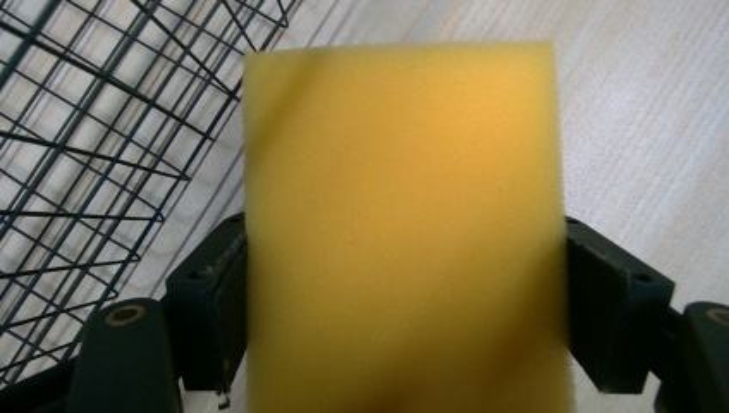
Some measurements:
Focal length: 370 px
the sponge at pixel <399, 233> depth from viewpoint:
7.0 centimeters
